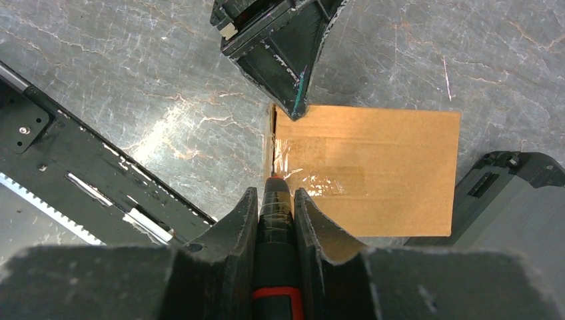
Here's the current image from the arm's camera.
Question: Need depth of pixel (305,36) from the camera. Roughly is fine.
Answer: 18 centimetres

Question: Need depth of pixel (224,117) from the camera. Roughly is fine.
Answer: 41 centimetres

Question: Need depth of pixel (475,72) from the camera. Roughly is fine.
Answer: 44 centimetres

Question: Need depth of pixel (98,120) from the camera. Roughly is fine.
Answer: 40 centimetres

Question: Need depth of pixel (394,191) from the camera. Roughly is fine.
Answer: 24 centimetres

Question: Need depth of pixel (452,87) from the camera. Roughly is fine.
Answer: 44 centimetres

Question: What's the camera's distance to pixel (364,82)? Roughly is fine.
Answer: 43 centimetres

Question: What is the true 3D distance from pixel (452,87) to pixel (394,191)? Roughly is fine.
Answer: 30 centimetres

